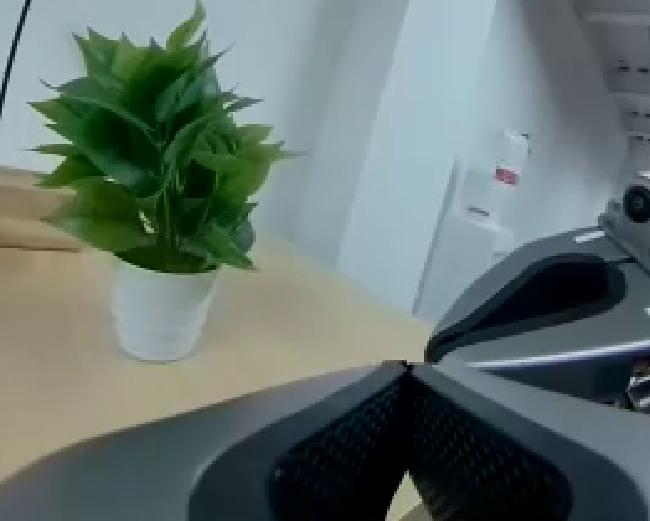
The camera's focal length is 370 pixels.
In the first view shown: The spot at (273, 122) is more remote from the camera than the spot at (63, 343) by 79.2 centimeters.
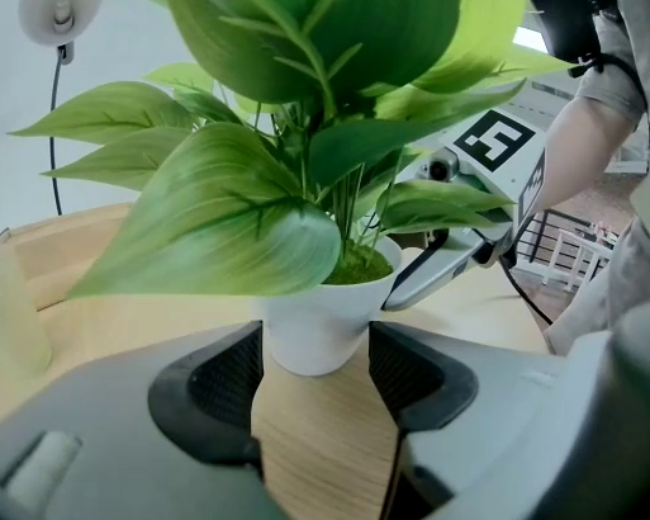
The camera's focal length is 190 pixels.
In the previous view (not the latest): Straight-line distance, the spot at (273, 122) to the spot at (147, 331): 92.4 centimeters.
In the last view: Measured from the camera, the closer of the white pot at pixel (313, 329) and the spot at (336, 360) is the white pot at pixel (313, 329).
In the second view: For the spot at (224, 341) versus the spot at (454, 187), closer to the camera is the spot at (224, 341).
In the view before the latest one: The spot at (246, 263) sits 32.0 centimeters from the camera.
